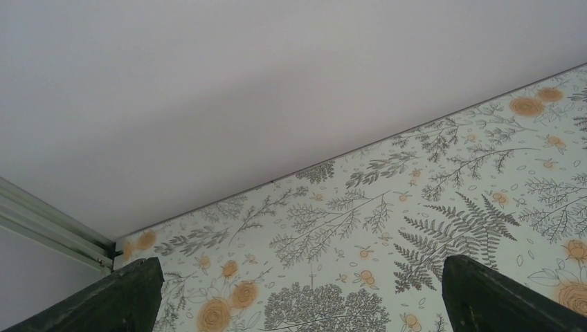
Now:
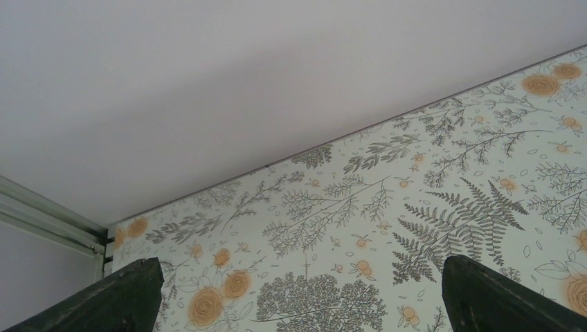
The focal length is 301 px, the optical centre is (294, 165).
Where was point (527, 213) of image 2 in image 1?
[519, 224]
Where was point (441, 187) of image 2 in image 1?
[438, 200]
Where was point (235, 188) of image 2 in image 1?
[241, 202]
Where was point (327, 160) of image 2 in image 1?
[330, 175]
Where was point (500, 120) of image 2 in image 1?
[491, 139]
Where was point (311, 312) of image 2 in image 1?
[317, 321]
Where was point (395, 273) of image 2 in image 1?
[397, 282]
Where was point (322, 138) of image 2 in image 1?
[324, 155]
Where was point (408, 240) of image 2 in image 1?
[409, 250]
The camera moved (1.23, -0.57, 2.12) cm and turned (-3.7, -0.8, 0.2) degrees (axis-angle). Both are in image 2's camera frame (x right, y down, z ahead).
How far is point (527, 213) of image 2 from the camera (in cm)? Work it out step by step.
Match in image 1: (519, 224)
Lens distortion: small
With the camera's turn undone = (519, 224) rotated by (3.7, 0.8, -0.2) degrees = (523, 204)
Disparity in y = 204 − 213 = -9 px, too small to triangulate
Estimated depth ≈ 30.3 cm
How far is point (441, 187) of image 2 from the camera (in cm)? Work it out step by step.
Match in image 1: (438, 200)
Lens distortion: small
With the camera's turn undone = (438, 200) rotated by (3.7, 0.8, -0.2) degrees = (442, 180)
Disparity in y = 180 − 187 = -7 px, too small to triangulate
Estimated depth ≈ 34.1 cm
